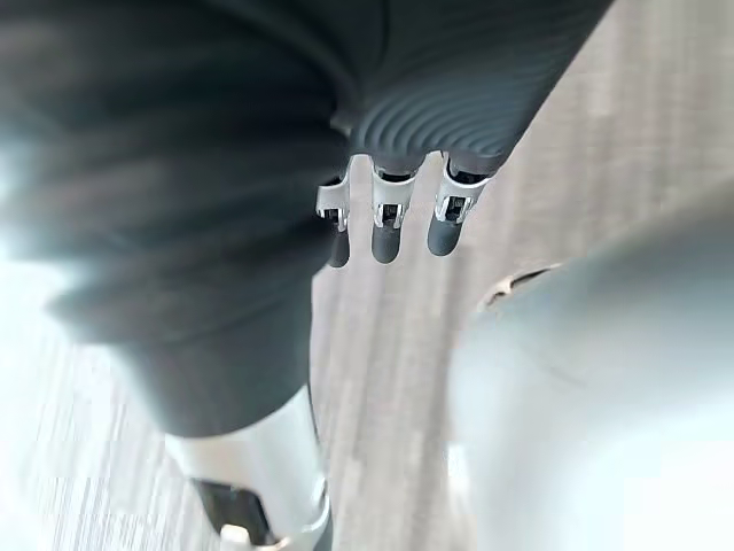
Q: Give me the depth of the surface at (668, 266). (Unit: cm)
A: 20
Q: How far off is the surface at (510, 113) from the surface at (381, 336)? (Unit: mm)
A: 524
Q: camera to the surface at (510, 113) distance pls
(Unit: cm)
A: 8
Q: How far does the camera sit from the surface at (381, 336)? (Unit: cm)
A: 59
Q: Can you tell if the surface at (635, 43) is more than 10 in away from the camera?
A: yep
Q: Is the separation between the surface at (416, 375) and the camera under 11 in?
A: nope
